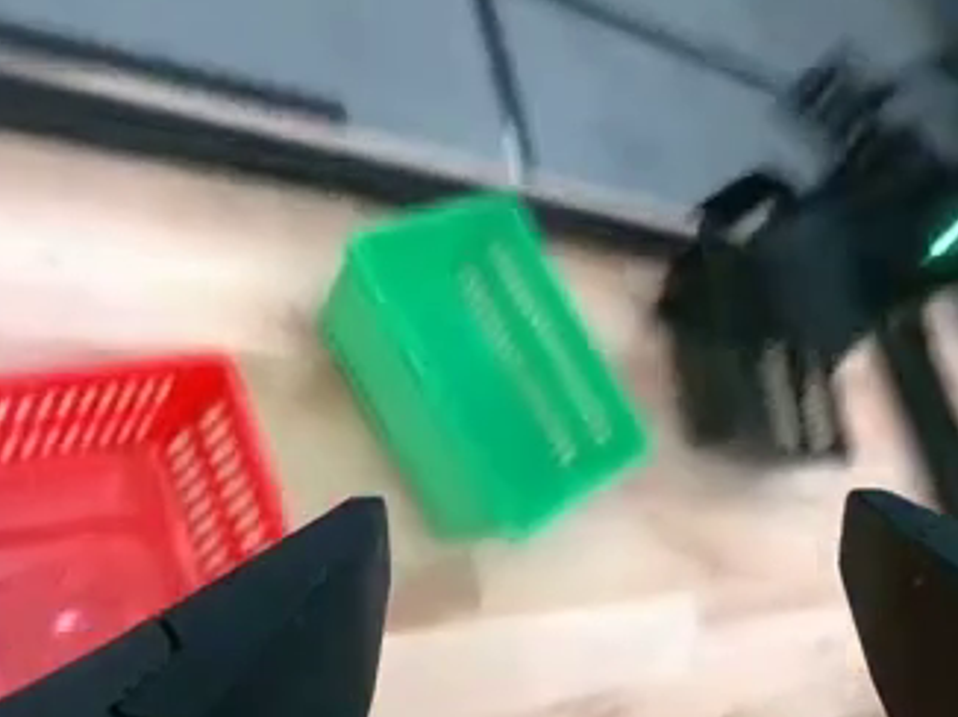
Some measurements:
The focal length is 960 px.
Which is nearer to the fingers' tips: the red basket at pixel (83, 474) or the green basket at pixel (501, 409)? The red basket
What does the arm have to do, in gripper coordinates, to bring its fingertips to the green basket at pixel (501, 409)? 25 mm left, 137 mm down, 375 mm forward
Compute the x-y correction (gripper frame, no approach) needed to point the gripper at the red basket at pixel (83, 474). 177 mm left, 102 mm down
